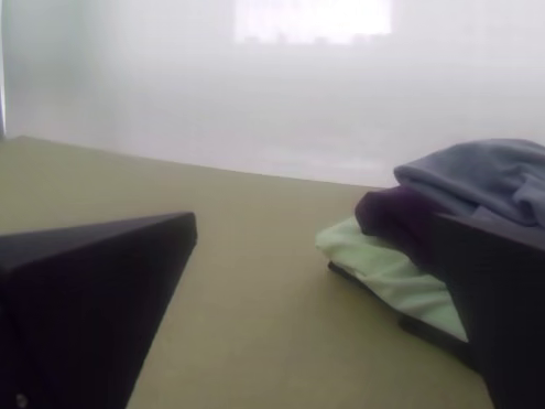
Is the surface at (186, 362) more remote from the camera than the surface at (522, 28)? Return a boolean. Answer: False
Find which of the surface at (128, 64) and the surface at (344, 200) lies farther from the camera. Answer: The surface at (128, 64).
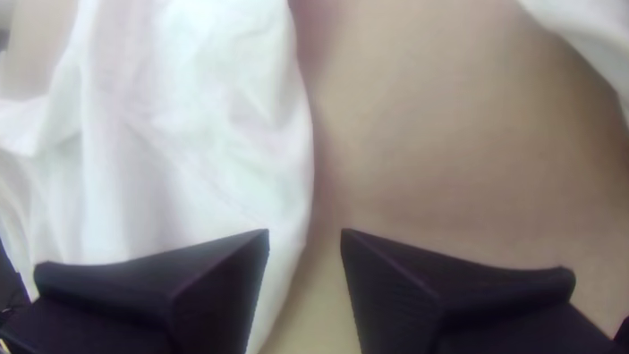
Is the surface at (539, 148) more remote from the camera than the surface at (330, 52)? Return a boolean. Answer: False
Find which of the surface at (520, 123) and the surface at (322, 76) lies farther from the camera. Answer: The surface at (322, 76).
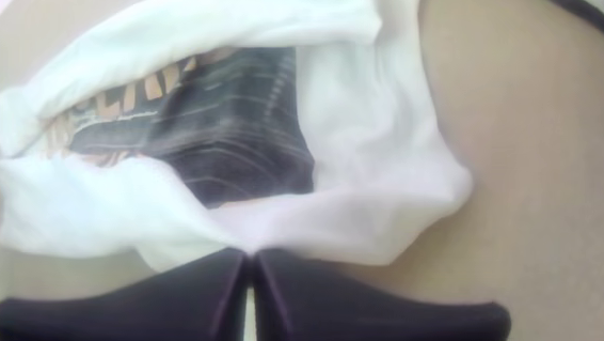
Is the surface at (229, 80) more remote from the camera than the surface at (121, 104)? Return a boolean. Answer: False
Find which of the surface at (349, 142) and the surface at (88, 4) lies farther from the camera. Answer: The surface at (88, 4).
